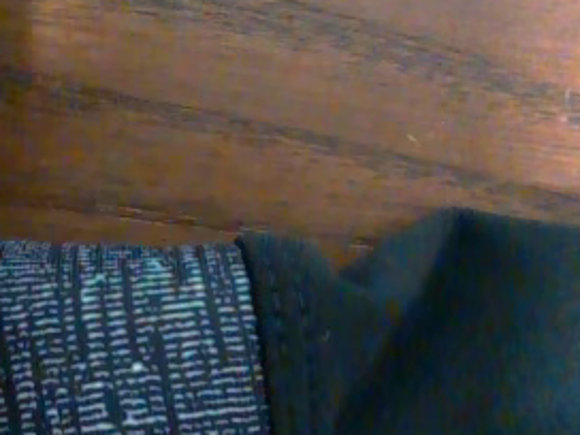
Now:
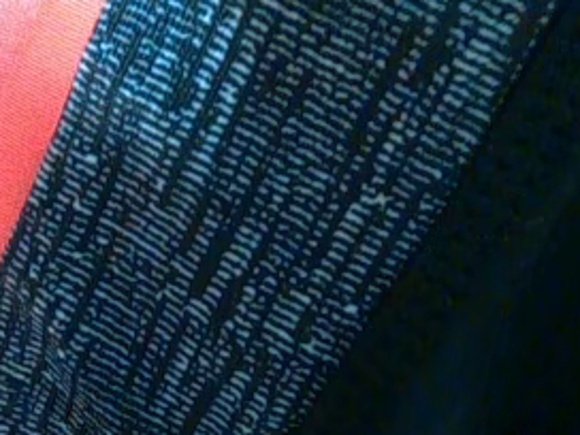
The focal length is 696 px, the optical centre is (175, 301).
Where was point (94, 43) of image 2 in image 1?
out of view
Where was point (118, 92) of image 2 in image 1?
out of view
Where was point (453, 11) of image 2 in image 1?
out of view
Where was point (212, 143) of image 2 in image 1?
out of view
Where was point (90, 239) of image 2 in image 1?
out of view
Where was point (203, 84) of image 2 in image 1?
out of view
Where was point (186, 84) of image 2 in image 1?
out of view
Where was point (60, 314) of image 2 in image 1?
out of view
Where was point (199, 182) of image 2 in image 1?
out of view
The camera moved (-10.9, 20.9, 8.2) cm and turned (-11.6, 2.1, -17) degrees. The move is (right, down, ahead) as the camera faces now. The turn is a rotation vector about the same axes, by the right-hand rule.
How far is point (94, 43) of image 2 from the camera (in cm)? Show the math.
Same point in image 1: out of view, so can't triangulate
Estimated depth ≈ 7.7 cm
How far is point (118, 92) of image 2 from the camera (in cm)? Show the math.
Same point in image 1: out of view, so can't triangulate
Estimated depth ≈ 7.8 cm
